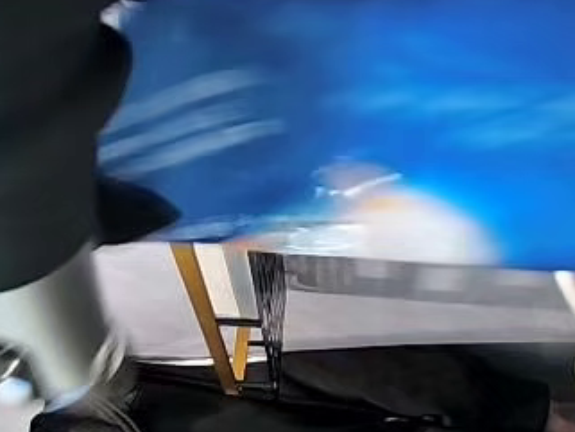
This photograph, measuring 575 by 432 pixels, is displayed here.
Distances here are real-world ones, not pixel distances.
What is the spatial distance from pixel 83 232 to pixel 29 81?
0.039 metres

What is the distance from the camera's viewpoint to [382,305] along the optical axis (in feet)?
1.712

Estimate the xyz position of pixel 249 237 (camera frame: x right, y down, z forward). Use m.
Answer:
(-0.009, 0.005, 0.132)

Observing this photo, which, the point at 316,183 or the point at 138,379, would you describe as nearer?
the point at 316,183

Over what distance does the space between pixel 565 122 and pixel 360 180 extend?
36 mm

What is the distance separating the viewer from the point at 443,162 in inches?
4.75

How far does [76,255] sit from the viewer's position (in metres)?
0.100

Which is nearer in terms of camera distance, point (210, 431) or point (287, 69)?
point (287, 69)

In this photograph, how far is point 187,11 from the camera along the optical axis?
94 millimetres

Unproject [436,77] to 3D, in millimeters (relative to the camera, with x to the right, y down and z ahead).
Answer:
(26, -24, 109)

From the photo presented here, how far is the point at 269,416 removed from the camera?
52.9 centimetres

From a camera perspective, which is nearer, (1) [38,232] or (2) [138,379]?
(1) [38,232]

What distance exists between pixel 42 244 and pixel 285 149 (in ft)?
0.170

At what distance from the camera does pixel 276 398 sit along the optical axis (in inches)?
21.96

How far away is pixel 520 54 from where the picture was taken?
0.347 feet

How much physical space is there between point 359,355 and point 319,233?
452 millimetres

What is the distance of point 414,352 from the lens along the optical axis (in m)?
0.548

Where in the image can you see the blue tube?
[466, 112]
